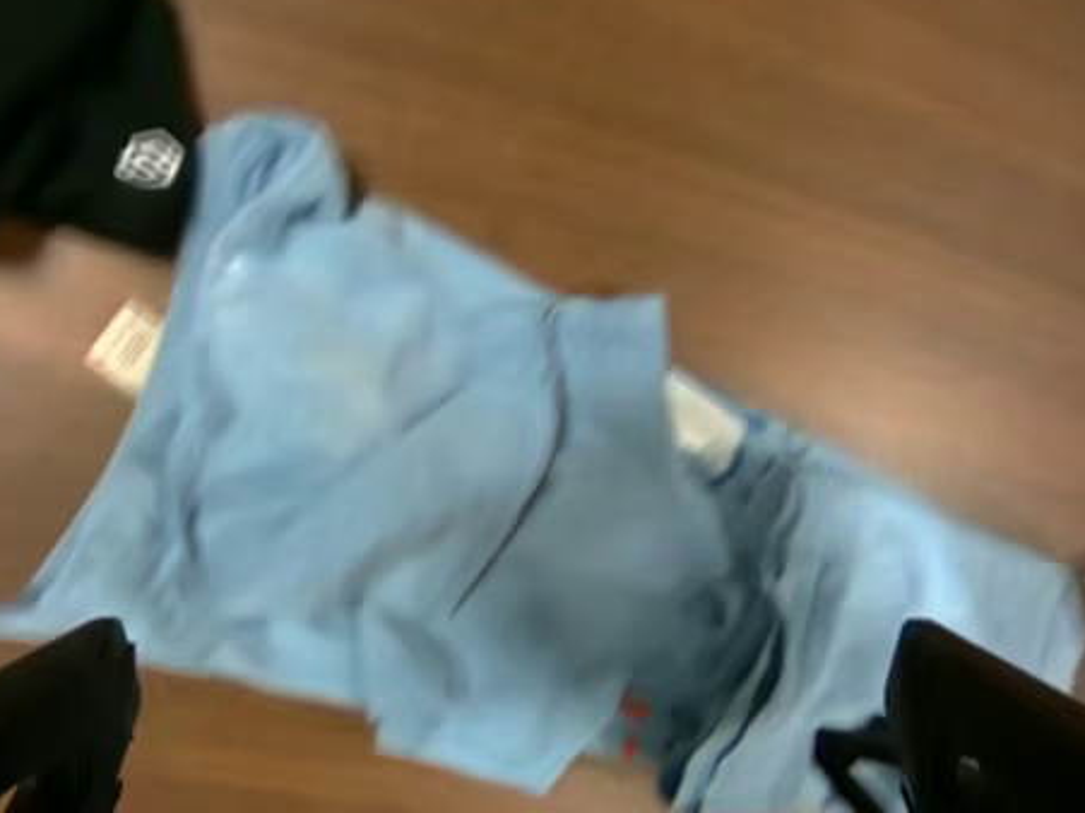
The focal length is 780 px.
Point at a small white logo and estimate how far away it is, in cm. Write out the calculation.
Location: (150, 159)
Edges: (138, 186), (165, 132)
Size in pixels = sqrt((165 - 138)**2 + (186 - 132)**2) = 60 px
Physical size ~ 2.1 cm
Distance from the camera = focal length * physical size / size in pixels = 780 * 2.1 / 60 = 27.3 cm
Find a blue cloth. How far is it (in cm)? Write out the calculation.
Location: (398, 527)
Edges: (150, 383), (681, 639)
Size in pixels = sqrt((681 - 150)**2 + (639 - 383)**2) = 589 px
Physical size ~ 24.3 cm
Distance from the camera = focal length * physical size / size in pixels = 780 * 24.3 / 589 = 32.2 cm
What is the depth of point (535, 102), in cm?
31.7
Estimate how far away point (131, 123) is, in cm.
26.6
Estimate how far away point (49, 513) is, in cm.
28.7
